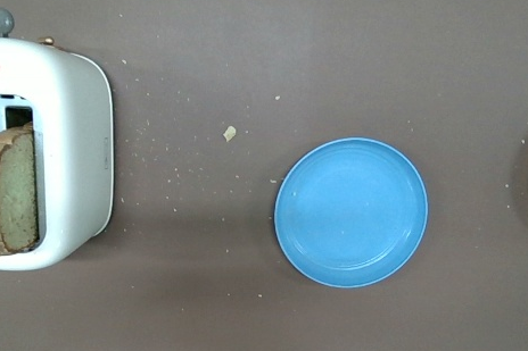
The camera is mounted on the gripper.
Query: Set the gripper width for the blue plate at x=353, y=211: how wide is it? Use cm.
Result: 19.9
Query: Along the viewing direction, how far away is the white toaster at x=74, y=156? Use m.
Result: 0.429
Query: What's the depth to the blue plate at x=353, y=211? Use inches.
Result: 23.0
